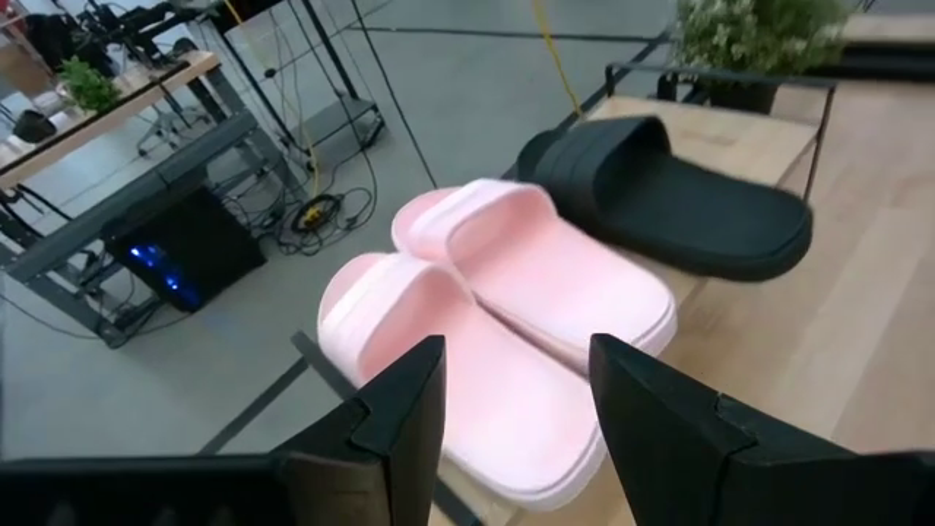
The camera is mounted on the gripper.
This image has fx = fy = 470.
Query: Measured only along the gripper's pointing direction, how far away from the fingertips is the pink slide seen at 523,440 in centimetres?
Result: 10.3 centimeters
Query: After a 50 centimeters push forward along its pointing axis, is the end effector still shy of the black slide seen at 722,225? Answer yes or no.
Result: no
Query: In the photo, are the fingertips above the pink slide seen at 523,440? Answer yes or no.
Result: yes
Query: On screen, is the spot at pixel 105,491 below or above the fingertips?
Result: below
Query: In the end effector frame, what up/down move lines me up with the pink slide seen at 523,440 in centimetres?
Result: down by 11.2 centimeters
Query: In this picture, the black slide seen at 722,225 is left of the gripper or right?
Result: right
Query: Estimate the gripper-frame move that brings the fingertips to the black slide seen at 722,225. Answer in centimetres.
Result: right by 15.1 centimeters, down by 2.3 centimeters, forward by 19.8 centimeters
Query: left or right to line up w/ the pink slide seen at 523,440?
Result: right
